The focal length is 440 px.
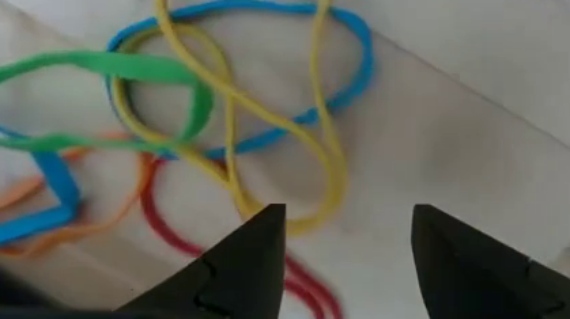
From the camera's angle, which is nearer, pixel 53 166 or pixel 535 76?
pixel 535 76

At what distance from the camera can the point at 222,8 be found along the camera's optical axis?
11.2 cm

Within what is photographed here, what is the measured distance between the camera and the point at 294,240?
0.132 meters

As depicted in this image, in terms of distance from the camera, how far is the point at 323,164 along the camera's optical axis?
0.396 feet

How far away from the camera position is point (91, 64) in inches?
4.92

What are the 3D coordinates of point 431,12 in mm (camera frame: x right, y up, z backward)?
(35, 35, -101)

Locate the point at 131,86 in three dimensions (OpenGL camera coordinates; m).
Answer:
(-0.043, 0.021, -0.126)

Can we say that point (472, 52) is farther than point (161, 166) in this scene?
No

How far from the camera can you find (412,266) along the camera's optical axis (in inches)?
4.94

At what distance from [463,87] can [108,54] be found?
0.094 meters

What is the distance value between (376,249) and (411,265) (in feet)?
0.037

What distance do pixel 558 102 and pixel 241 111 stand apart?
0.080m

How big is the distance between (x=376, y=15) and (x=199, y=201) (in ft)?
0.241

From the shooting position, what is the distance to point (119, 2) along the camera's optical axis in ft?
0.388

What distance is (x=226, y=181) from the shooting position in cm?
12.8

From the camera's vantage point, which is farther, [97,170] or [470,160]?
[97,170]

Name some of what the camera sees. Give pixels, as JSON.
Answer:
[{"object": "loose bands", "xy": [234, 103]}]

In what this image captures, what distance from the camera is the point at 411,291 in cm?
12.8
